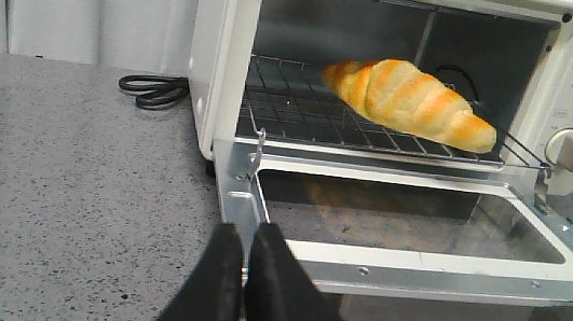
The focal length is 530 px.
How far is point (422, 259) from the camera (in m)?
0.347
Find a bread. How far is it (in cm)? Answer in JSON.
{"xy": [389, 92], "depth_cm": 43.4}
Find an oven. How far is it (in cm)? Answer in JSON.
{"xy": [417, 229], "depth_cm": 44.4}
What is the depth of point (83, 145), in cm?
47.2
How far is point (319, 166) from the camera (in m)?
0.434
